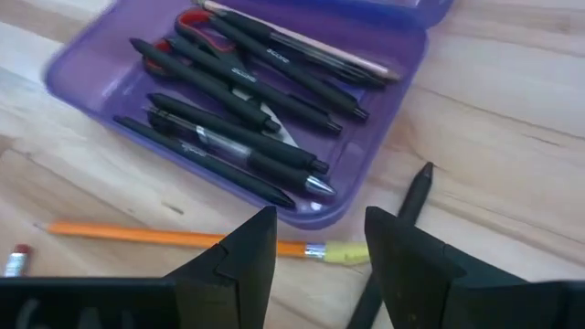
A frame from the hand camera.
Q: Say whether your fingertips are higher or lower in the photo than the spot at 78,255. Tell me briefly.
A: In the photo, the fingertips appear higher than the spot at 78,255.
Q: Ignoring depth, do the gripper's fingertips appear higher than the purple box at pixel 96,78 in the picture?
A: No.
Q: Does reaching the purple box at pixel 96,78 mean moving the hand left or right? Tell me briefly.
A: Should be left.
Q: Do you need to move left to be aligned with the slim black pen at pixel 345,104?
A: no
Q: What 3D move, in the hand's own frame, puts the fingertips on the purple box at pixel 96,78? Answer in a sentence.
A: Using the gripper's own axes, the move from the fingertips to the purple box at pixel 96,78 is 6.2 inches to the left, 1.6 inches up and 5.1 inches forward.
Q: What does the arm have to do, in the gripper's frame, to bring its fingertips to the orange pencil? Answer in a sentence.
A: Move the gripper 0.5 inches to the right, 1.5 inches down and 1.1 inches forward.
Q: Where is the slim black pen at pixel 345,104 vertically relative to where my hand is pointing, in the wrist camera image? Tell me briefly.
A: A correction of 1.1 inches up.
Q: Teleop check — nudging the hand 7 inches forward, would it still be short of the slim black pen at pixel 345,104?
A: no
